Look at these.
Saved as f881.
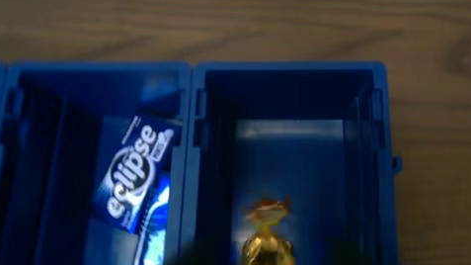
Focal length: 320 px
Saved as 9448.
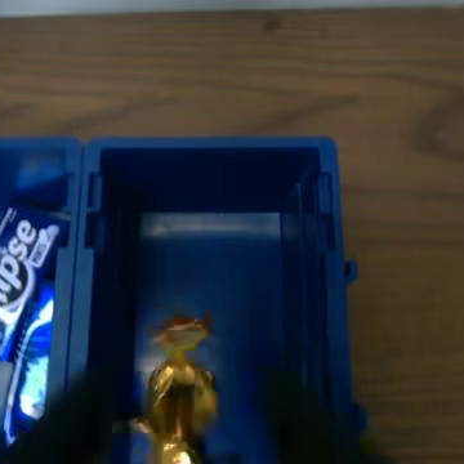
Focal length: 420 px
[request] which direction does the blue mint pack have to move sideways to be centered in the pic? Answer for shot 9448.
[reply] Right
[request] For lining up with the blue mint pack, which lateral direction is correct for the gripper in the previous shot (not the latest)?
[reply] Left
